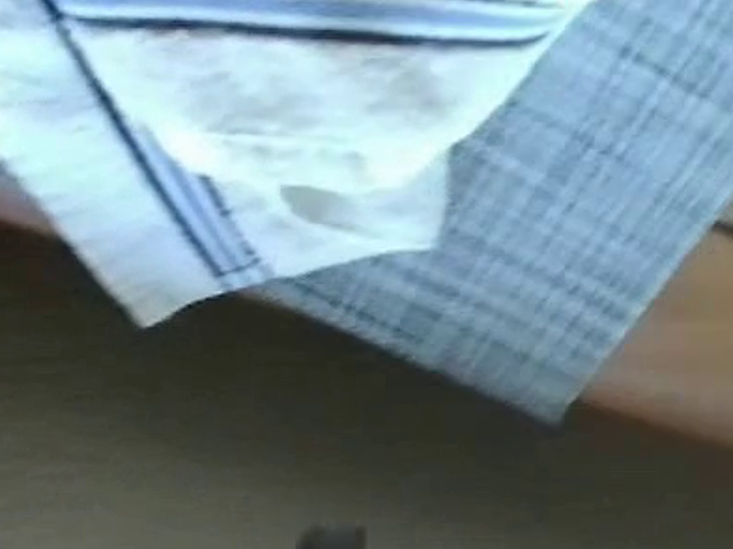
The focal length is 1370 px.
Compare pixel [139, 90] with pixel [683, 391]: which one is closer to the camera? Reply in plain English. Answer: That would be pixel [139, 90].
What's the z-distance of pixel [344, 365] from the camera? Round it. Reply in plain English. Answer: I'd say 21 in.
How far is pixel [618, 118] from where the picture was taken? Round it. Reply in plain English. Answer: I'd estimate 16 in.
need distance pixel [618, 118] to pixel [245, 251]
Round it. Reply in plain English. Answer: Estimated: 5 in.
